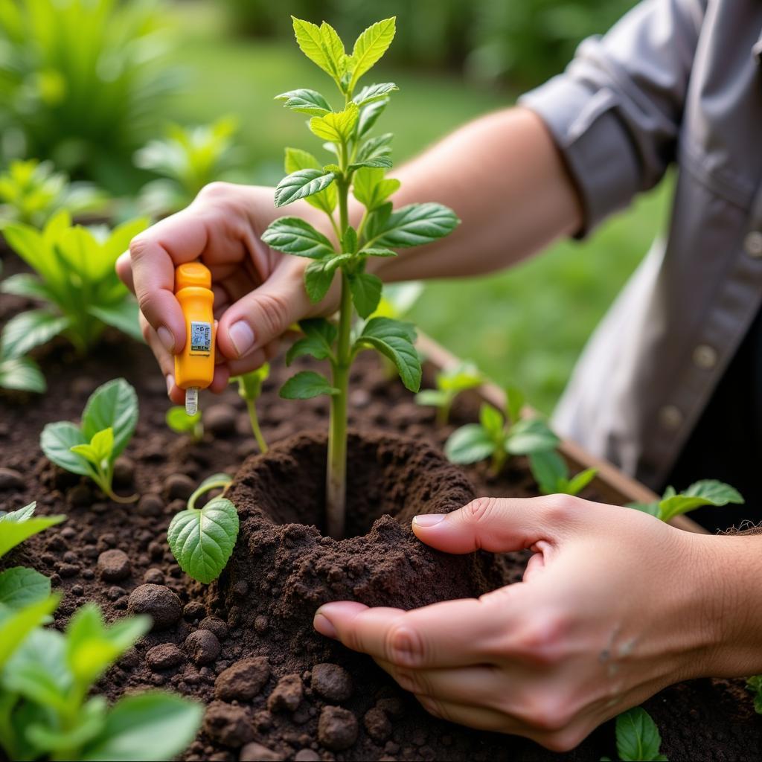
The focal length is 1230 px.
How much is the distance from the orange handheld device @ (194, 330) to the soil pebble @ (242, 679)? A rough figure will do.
about 168 mm

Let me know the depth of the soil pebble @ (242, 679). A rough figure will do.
about 578 mm

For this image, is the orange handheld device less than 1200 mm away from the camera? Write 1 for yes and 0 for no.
1

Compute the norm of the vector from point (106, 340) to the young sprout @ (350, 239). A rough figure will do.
about 342 mm

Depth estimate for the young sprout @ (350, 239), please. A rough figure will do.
about 592 mm

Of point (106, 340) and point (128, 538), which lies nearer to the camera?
point (128, 538)

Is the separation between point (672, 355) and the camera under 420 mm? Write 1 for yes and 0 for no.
0

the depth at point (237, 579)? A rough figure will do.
about 615 mm

